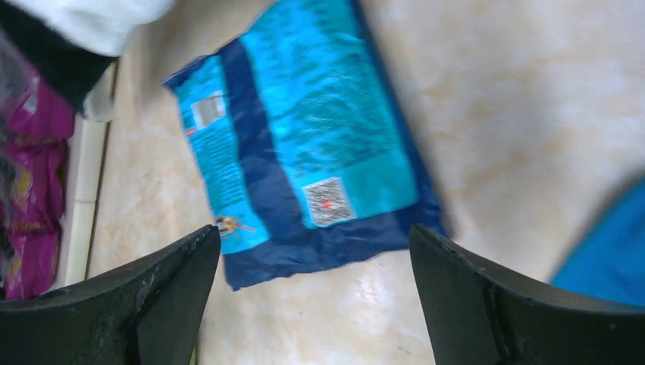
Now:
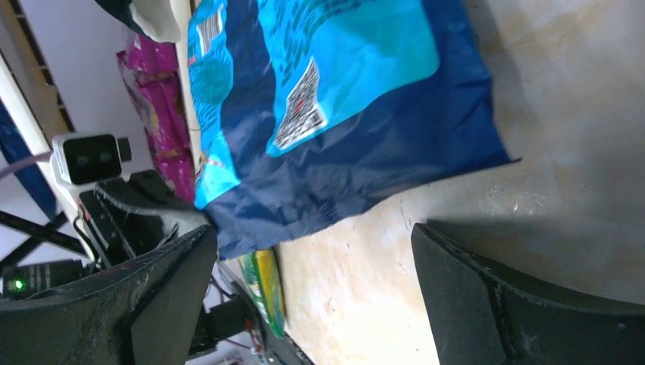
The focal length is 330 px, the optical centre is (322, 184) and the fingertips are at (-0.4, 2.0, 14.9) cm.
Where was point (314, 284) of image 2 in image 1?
[250, 355]
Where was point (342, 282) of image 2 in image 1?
[290, 347]
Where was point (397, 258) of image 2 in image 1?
[352, 318]
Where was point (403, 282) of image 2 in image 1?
[356, 336]
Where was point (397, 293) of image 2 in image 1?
[350, 346]
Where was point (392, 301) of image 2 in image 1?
[345, 354]
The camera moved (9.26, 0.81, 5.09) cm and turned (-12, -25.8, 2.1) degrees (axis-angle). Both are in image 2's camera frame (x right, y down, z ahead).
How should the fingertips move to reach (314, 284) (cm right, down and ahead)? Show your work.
Match in image 1: (250, 355)
Lens distortion: small
Without the rotation = (250, 355) rotated by (12, 25.8, -2.1) degrees = (406, 275)
Parallax in x = 406 − 314 = 92 px
Pixels from centre = 406 − 322 = 84 px
Depth = (focal length × move right − pixels from centre × move ahead) ÷ parallax = (330 × 9.26 − 84 × 5.09) ÷ 92 = (3055.8 − 427.56) ÷ 92 = 2628.24 ÷ 92 = 28.6 cm
Right of the camera = (x − centre x) × depth ÷ focal length = (314 − 322) × 28.6 ÷ 330 = -0.7 cm
Down from the camera = (y − centre y) × depth ÷ focal length = (284 − 184) × 28.6 ÷ 330 = 8.7 cm
From the fingertips = (right, down, depth) − fingertips = (-0.7, 8.7, 28.6) − (-0.4, 2.0, 14.9) = (-0.3, 6.7, 13.7) cm
Between the fingers? no
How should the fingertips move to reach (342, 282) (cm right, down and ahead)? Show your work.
Match in image 1: (290, 347)
Lens distortion: small
Without the rotation = (290, 347) rotated by (12, 25.8, -2.1) degrees = (446, 273)
Parallax in x = 446 − 342 = 104 px
Pixels from centre = 446 − 322 = 124 px
Depth = (focal length × move right − pixels from centre × move ahead) ÷ parallax = (330 × 9.26 − 124 × 5.09) ÷ 104 = (3055.8 − 631.16) ÷ 104 = 2424.64 ÷ 104 = 23.3 cm
Right of the camera = (x − centre x) × depth ÷ focal length = (342 − 322) × 23.3 ÷ 330 = 1.4 cm
Down from the camera = (y − centre y) × depth ÷ focal length = (282 − 184) × 23.3 ÷ 330 = 6.9 cm
From the fingertips = (right, down, depth) − fingertips = (1.4, 6.9, 23.3) − (-0.4, 2.0, 14.9) = (1.8, 4.9, 8.4) cm
Between the fingers? no
